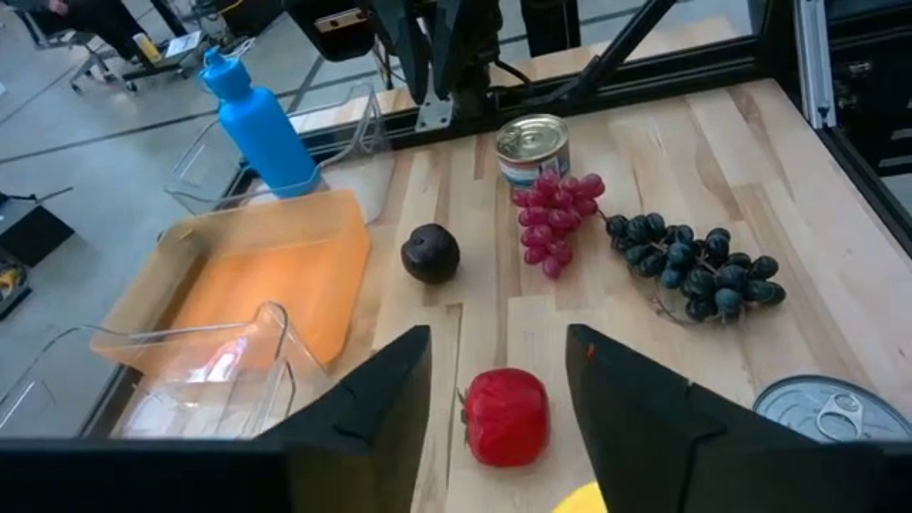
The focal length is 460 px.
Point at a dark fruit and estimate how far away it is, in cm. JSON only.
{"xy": [429, 251], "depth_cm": 44.4}
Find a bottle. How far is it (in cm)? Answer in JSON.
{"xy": [254, 121], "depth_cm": 55.4}
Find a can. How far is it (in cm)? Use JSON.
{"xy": [533, 137], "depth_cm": 52.4}
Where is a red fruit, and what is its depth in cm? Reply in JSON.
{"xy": [505, 405], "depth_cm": 30.7}
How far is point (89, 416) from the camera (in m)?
0.45
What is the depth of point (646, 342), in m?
0.37
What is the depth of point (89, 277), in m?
2.27
